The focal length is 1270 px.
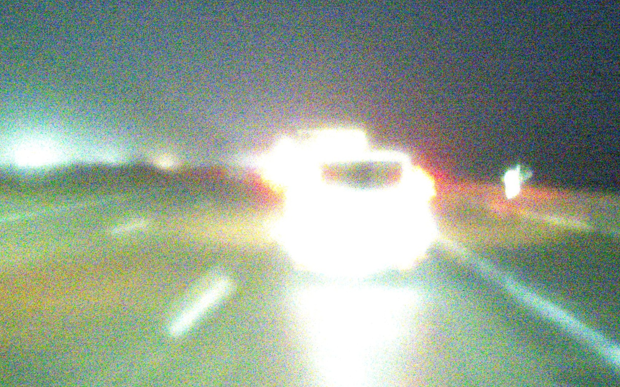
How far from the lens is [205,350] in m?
10.9

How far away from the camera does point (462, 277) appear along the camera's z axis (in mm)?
15595

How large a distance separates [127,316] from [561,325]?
4476mm

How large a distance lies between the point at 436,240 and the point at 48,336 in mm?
6054

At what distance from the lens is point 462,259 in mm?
15670

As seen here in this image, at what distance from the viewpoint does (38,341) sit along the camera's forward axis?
37.1 ft

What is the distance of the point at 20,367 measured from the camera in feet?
32.2

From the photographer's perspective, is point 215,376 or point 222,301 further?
point 222,301

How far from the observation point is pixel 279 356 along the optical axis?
34.4 feet

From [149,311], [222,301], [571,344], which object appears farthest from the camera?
[222,301]

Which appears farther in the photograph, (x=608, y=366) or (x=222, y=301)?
(x=222, y=301)

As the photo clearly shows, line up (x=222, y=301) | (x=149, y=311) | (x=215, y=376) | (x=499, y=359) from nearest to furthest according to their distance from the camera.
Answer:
(x=215, y=376) < (x=499, y=359) < (x=149, y=311) < (x=222, y=301)

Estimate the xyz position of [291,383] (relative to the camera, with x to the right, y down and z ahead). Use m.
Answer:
(-0.14, 1.37, 9.25)

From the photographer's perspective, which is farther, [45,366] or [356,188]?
[356,188]

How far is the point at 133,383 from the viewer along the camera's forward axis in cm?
911

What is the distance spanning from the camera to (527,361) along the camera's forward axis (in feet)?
33.6

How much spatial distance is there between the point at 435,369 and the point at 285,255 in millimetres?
5971

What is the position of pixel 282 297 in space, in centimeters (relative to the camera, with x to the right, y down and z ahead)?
(-33, 125, 1535)

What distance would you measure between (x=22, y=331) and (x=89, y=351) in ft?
4.68

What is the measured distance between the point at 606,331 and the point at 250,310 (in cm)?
400

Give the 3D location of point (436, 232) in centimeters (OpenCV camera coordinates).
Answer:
(159, 49, 1590)

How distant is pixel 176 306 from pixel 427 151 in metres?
3.95

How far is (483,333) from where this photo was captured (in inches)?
472
